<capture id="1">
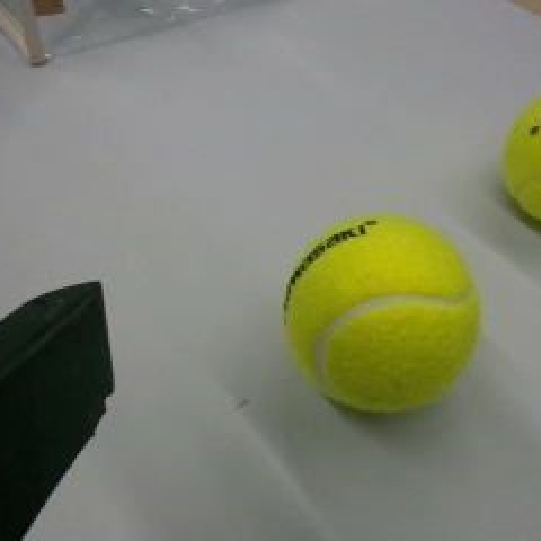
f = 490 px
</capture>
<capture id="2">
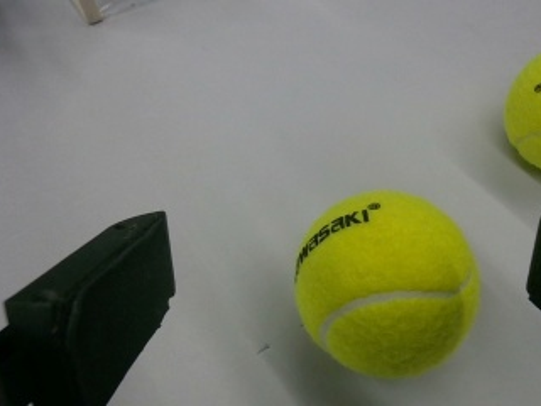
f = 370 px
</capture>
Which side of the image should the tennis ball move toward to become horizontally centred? Left.
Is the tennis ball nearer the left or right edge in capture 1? Right.
